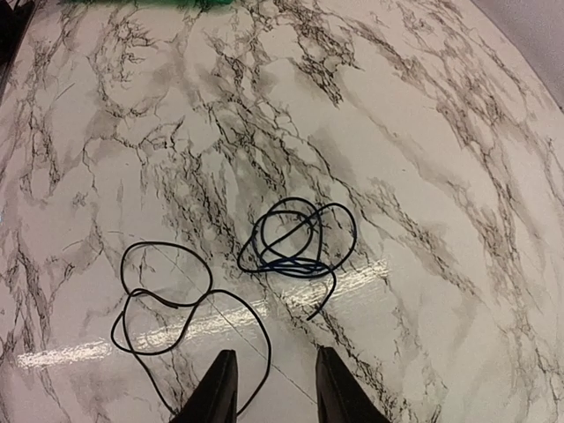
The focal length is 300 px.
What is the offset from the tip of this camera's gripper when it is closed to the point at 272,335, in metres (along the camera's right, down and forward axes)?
(-0.002, 0.031, 0.095)

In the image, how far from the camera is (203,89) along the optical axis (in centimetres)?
25.8

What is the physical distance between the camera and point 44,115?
258 millimetres

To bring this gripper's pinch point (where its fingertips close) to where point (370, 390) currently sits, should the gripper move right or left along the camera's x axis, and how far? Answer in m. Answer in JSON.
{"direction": "right", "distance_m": 0.064}

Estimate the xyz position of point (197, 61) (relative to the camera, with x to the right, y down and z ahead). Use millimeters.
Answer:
(-76, -147, 271)

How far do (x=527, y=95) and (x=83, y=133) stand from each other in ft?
1.628

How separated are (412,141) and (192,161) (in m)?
0.184

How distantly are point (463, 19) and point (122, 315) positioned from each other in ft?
1.688

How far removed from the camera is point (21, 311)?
0.190m

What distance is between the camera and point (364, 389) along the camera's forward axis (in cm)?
17.5

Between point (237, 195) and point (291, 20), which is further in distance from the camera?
point (291, 20)

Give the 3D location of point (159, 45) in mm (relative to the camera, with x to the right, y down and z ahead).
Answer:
(-125, -179, 283)

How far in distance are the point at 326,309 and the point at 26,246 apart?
26.0 cm

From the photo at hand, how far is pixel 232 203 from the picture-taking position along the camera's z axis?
0.722ft

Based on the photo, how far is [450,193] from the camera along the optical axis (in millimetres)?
221

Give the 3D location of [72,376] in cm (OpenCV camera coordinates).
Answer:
(-15.6, 12.9, 17.4)

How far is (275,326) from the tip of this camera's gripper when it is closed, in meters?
0.100

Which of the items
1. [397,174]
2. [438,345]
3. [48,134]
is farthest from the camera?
[48,134]

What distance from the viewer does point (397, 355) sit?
0.182 metres

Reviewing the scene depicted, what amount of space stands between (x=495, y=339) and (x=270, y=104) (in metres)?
0.271

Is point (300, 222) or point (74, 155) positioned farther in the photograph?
point (74, 155)

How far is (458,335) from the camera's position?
0.184m

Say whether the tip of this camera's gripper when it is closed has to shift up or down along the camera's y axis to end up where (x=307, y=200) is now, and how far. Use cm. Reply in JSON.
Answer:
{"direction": "up", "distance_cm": 5.8}

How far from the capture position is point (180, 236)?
8.35 inches

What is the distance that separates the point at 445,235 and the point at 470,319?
6.9cm

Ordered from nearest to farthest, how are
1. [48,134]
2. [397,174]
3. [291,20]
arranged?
[397,174], [48,134], [291,20]
